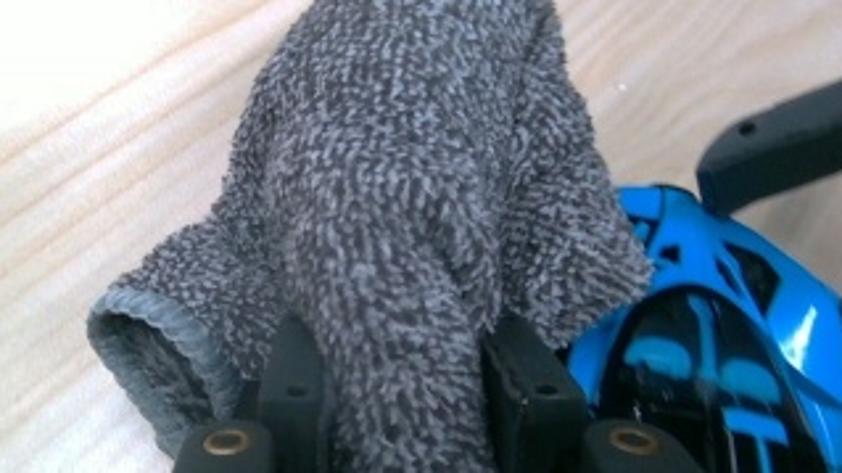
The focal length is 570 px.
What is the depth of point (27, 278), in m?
0.126
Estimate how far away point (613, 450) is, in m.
0.064
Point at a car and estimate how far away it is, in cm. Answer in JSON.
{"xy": [735, 342], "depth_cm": 11.2}
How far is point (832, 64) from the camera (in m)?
0.188
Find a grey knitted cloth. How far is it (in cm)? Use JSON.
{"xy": [405, 196], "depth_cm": 7.8}
